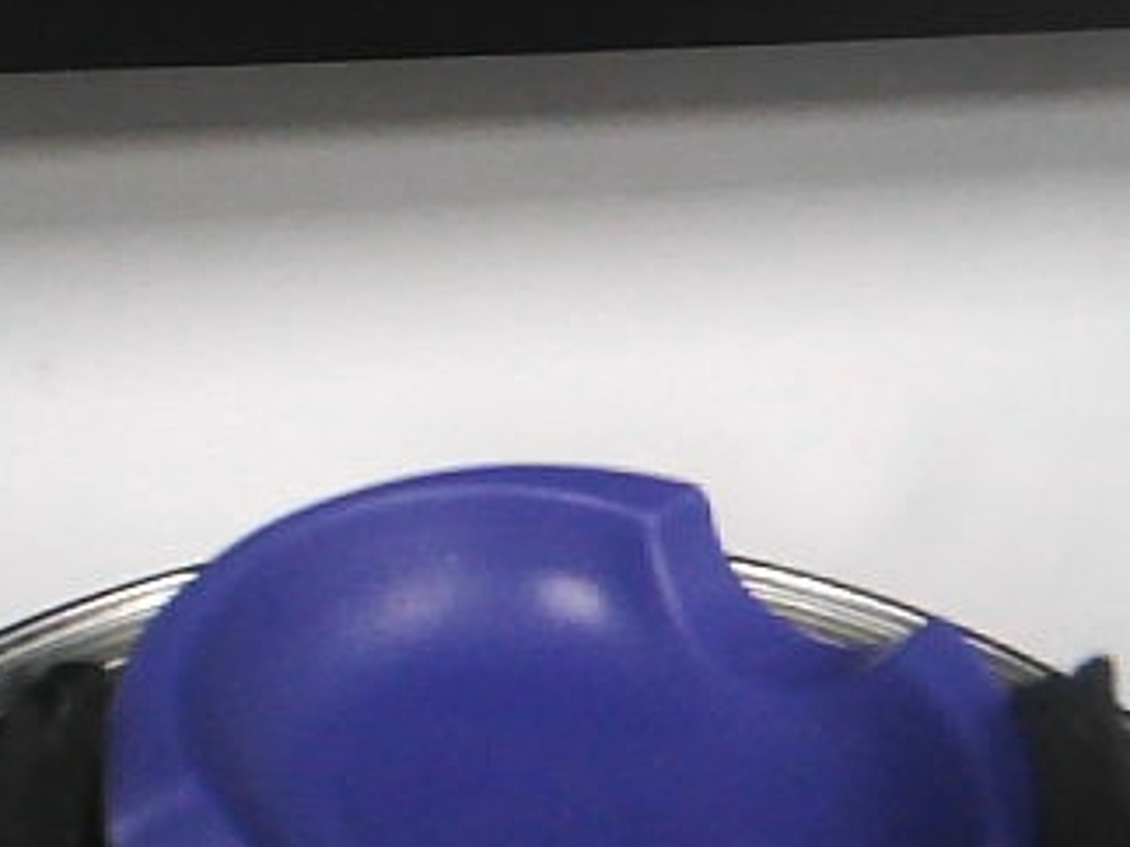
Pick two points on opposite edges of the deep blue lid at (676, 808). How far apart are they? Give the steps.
True size: about 5.4 cm
Endpoints: (110, 808), (1030, 808)
Size in pixels = 1030 - 110 = 920 px
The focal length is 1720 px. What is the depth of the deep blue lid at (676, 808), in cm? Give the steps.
Depth = focal length * true size / size in pixels = 1720 * 5.4 / 920 = 10.1 cm
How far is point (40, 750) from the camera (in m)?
0.10
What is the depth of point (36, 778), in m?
0.09
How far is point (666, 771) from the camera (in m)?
0.12
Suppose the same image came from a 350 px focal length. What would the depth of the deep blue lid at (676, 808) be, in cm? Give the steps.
Depth = focal length * true size / size in pixels = 350 * 5.4 / 920 = 2.1 cm
